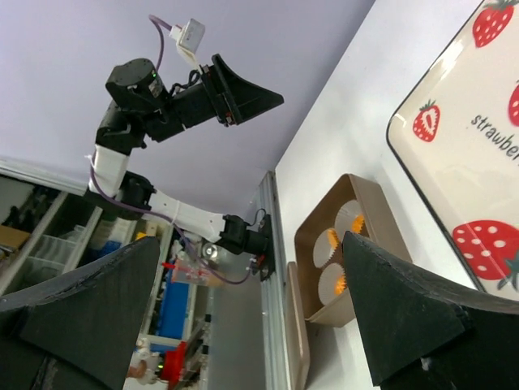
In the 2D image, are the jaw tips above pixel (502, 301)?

yes

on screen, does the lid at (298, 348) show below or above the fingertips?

below

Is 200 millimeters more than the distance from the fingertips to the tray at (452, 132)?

no

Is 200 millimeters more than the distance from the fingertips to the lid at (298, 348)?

no

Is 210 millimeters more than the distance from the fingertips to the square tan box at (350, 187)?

no

